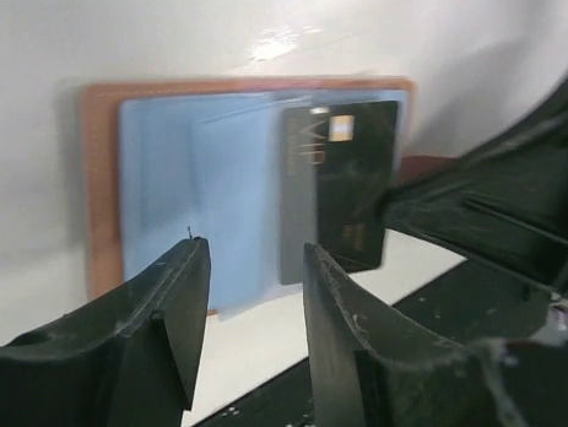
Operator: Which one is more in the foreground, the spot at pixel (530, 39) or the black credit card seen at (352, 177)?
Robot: The black credit card seen at (352, 177)
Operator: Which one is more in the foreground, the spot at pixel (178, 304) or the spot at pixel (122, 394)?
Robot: The spot at pixel (122, 394)
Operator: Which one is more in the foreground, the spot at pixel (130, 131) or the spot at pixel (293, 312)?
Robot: The spot at pixel (130, 131)
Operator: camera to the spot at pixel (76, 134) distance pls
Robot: Roughly 158 millimetres
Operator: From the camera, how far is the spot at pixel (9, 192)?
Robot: Roughly 153 millimetres
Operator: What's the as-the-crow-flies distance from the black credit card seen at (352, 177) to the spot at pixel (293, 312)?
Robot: Roughly 80 millimetres
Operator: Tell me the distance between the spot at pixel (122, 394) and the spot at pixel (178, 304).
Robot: Roughly 35 millimetres
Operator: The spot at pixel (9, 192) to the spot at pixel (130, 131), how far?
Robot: Roughly 44 millimetres
